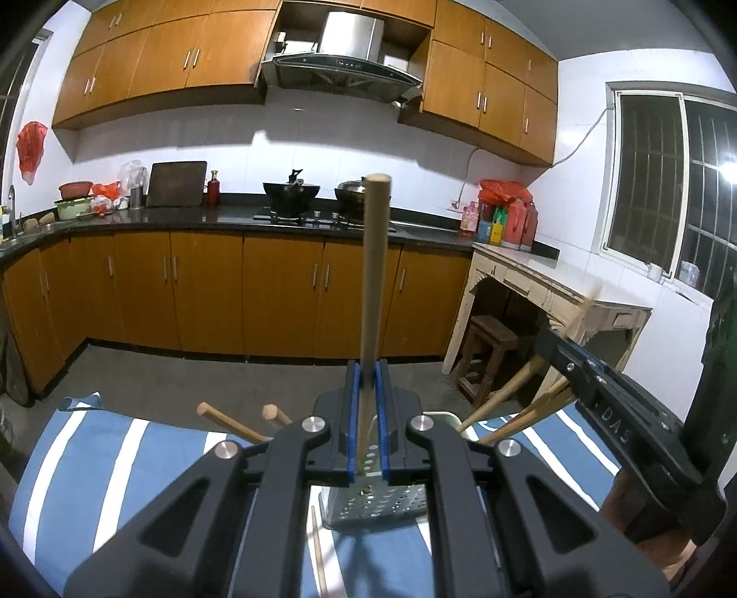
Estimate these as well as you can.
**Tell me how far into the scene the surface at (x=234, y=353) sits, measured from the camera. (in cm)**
141 cm

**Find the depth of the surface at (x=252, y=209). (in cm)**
150 cm

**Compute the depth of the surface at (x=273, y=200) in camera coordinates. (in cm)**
139 cm

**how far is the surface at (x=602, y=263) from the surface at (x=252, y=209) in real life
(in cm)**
215 cm

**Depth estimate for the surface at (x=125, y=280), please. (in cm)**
107 cm

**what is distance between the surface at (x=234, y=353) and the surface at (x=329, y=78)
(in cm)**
163 cm

